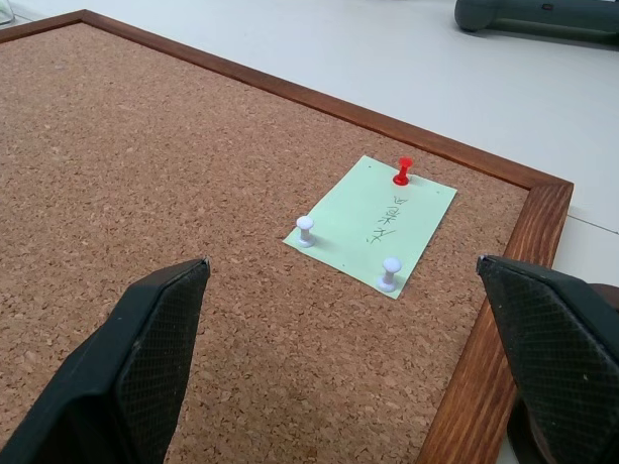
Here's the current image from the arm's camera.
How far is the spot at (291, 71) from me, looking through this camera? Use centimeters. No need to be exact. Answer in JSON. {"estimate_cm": 31}
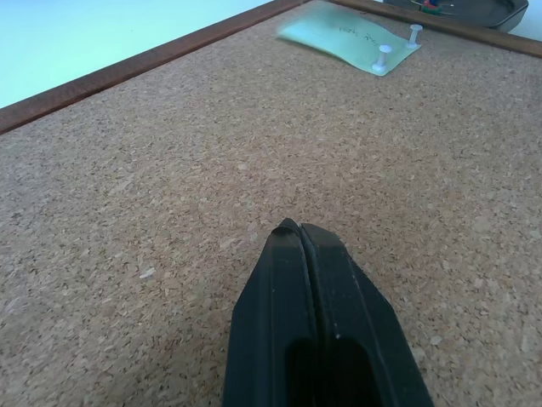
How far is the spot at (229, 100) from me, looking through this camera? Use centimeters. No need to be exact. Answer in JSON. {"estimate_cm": 16}
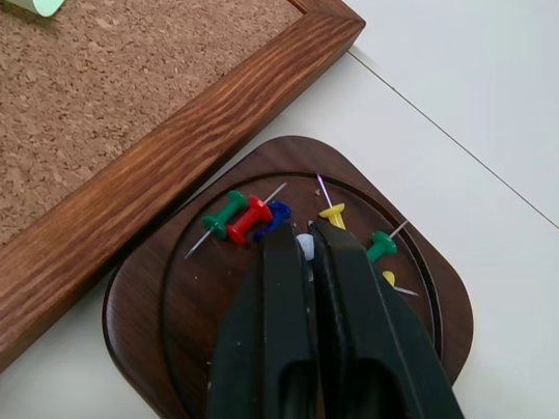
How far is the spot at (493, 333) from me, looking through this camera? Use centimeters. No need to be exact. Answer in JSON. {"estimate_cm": 15}
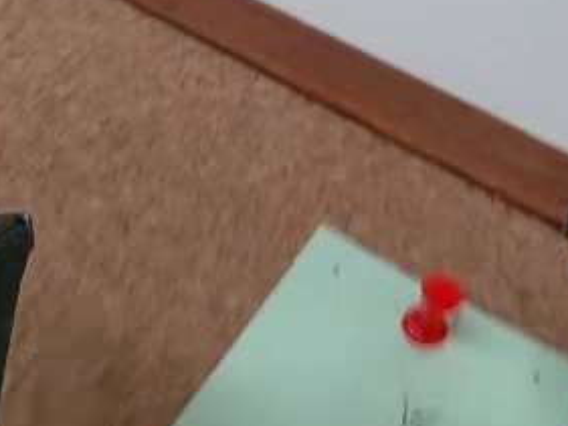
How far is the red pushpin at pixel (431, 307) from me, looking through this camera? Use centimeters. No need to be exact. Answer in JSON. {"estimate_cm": 13}
